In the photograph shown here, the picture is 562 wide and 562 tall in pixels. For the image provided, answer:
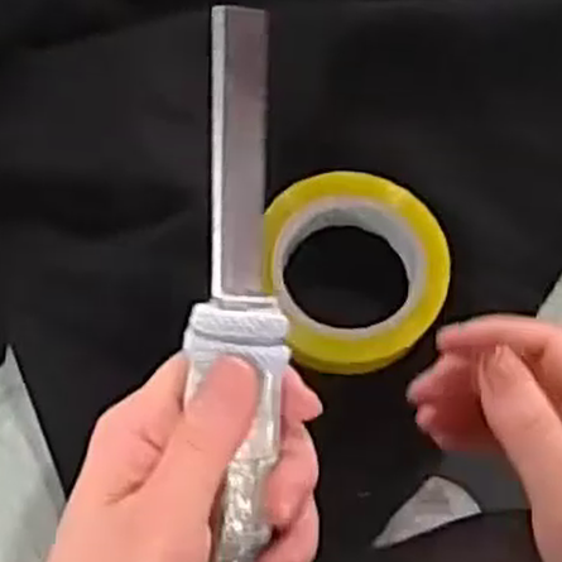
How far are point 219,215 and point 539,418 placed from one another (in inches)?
4.73

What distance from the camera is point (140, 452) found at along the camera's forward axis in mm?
291

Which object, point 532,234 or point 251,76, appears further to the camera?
point 532,234

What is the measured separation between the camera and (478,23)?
0.580 meters

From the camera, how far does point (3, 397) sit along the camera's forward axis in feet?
1.898

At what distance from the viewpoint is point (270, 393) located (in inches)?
11.67

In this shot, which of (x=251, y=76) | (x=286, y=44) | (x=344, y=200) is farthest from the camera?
(x=286, y=44)

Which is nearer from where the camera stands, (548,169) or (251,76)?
(251,76)

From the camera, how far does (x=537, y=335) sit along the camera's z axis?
324mm

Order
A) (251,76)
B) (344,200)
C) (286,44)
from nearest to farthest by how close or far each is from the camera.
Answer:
(251,76) < (344,200) < (286,44)

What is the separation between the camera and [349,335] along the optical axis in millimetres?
522

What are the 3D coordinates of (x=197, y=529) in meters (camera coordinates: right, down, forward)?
(-0.025, 0.074, 0.285)

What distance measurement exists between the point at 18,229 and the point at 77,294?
0.049 meters

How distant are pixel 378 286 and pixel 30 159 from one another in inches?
8.48

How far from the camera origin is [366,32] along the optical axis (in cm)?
59.7

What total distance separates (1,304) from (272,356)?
31.1 centimetres

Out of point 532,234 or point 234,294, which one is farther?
point 532,234

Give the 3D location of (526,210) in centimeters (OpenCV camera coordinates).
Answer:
(15.1, -4.4, 58.5)

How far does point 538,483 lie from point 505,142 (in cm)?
32.6

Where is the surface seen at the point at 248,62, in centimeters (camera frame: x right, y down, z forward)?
(-0.9, -6.4, 28.1)

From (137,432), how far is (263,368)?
0.043 metres

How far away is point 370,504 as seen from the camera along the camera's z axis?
1.902ft

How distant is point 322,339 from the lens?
20.55 inches
